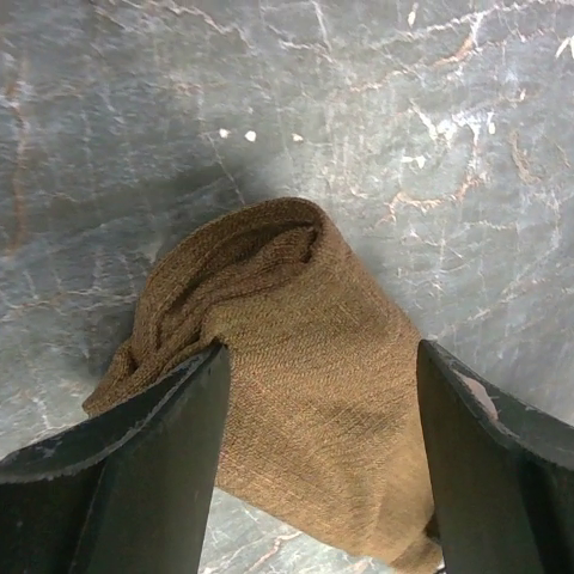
(1) Tell me how much farther the gripper must advance to line up with the brown cloth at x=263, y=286. Use cm.
Solution: 1.1 cm
(2) left/right distance from the fingertips to the brown cloth
Use cm.
Solution: left by 1.5 cm
